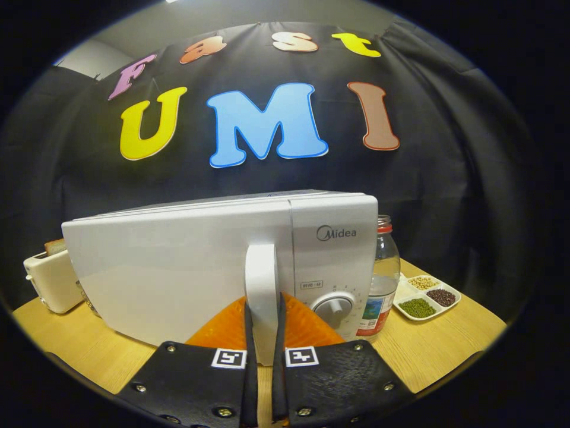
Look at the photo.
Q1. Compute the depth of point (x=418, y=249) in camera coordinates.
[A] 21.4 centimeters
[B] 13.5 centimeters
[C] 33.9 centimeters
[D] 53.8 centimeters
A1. [D] 53.8 centimeters

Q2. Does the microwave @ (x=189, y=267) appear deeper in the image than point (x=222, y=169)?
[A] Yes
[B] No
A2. [B] No

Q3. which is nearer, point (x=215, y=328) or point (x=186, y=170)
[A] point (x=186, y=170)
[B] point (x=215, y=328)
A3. [B] point (x=215, y=328)

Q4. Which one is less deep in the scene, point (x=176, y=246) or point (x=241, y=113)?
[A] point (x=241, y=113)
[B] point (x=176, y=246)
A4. [B] point (x=176, y=246)

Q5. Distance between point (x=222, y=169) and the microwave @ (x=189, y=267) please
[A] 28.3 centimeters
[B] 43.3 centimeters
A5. [B] 43.3 centimeters

